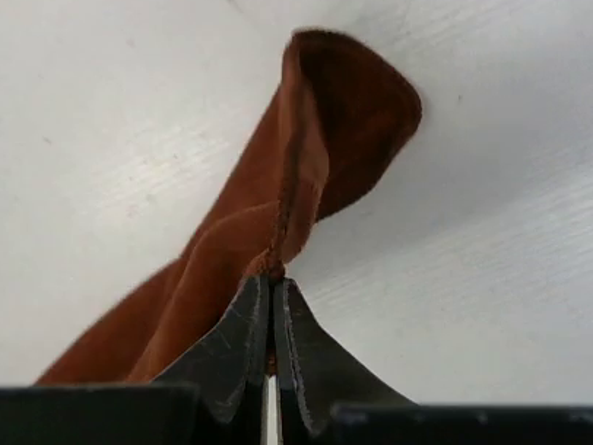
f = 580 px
Of the surface at (x=168, y=206) and the surface at (x=336, y=29), which lies nearer to the camera? Tell me briefly. -> The surface at (x=336, y=29), it seems.
Along the viewing direction, how far away is the surface at (x=373, y=231)? Tell me briefly. -> 31.2 cm.
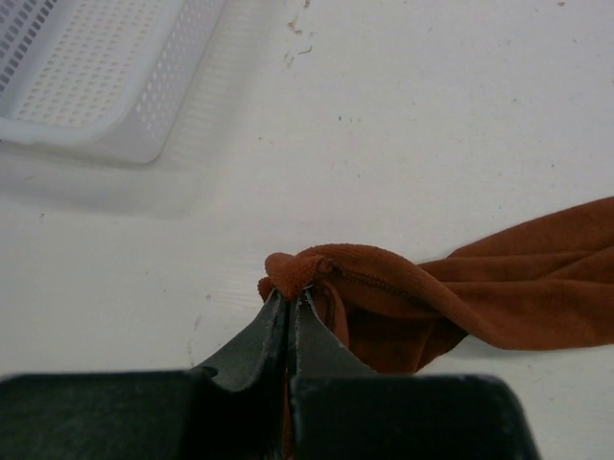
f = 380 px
Of the surface at (x=523, y=309) and the surface at (x=295, y=207), which lies nearer to the camera? Tell me briefly. -> The surface at (x=523, y=309), it seems.
Along the viewing direction, how far away is the surface at (x=395, y=250)? Tell me briefly. -> 30.2 cm.
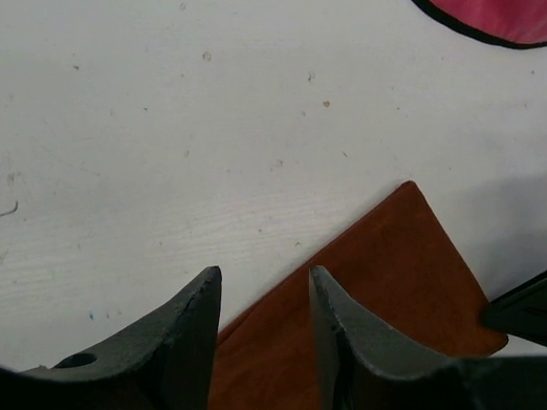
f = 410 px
Of the surface at (x=495, y=145) and the surface at (x=201, y=409), which lies nearer to the camera? Tell me briefly. -> The surface at (x=201, y=409), it seems.
Along the viewing direction, how far away is the surface at (x=291, y=35)? Tell me briefly. -> 35.6 cm.
